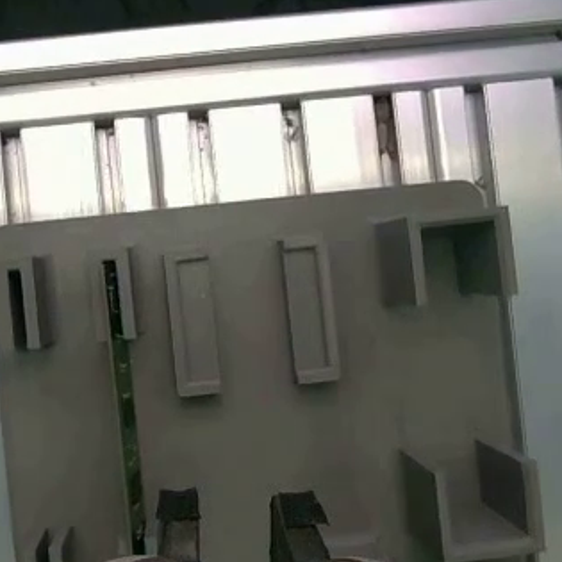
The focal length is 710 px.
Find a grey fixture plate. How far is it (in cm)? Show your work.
Pixel: (391, 366)
Endpoints: (7, 457), (512, 407)
Apparent size = √((512 − 7)² + (457 − 407)²) = 507 px
Physical size ≈ 20.9 cm
Depth = focal length × physical size / apparent size = 710 × 20.9 / 507 = 29.3 cm
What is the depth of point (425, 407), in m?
0.290
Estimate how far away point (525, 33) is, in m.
0.308
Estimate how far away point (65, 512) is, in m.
0.284
